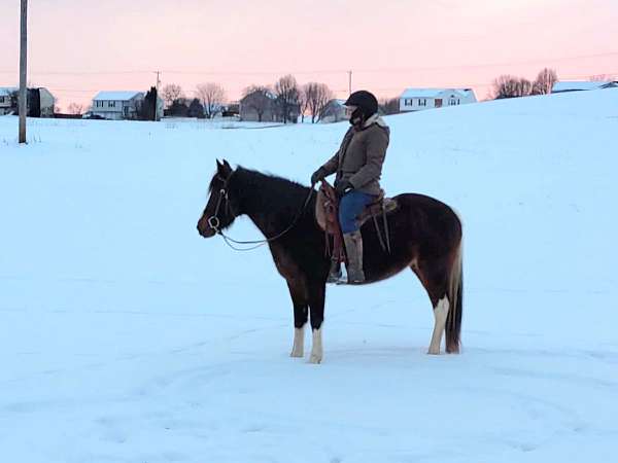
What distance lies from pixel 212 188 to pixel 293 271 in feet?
3.91

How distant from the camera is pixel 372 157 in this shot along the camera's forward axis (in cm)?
684

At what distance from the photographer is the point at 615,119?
28.6m

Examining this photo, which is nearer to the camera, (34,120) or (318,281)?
(318,281)

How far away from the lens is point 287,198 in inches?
282

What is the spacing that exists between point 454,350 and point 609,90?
129 feet

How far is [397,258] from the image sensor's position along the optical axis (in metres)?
7.27

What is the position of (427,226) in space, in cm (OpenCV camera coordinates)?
(124, -5, 728)

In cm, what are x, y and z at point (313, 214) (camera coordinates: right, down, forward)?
(5, -17, 713)

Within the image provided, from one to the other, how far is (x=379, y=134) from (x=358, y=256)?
1.23m

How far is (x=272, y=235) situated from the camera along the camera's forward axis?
7066 mm

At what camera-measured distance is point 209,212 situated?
7176 millimetres

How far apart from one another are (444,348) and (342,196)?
2077mm

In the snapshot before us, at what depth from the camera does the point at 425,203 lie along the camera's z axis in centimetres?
741

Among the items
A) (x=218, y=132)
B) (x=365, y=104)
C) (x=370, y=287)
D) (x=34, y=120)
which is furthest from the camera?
(x=34, y=120)

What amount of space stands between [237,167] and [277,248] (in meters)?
0.95

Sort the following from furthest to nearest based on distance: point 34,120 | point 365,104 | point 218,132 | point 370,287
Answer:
point 34,120
point 218,132
point 370,287
point 365,104

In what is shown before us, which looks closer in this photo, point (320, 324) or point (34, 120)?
point (320, 324)

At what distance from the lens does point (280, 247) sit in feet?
23.2

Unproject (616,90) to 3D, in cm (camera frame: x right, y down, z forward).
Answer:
(1814, -835, 4131)

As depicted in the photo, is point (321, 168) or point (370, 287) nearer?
point (321, 168)

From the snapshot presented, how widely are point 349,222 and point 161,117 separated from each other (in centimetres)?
6400

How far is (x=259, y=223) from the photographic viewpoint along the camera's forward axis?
7.19 metres
